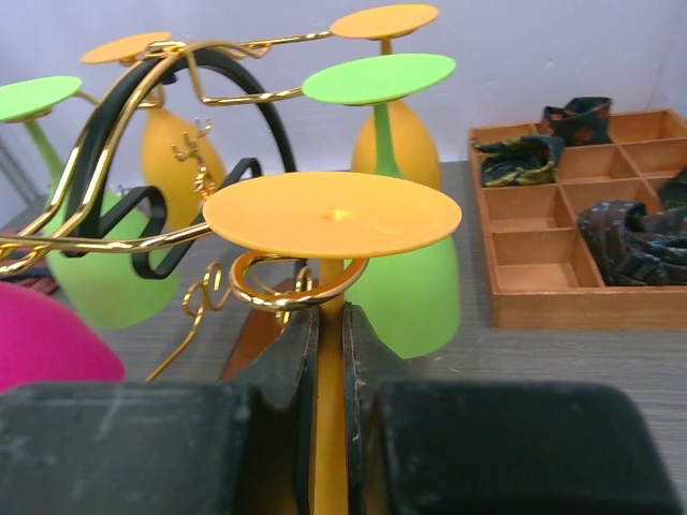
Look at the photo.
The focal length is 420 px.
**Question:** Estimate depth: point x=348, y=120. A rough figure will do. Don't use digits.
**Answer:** sixty-seven centimetres

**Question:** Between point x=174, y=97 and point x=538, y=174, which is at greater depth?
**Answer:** point x=174, y=97

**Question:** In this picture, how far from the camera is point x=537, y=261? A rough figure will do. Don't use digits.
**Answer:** forty-four centimetres

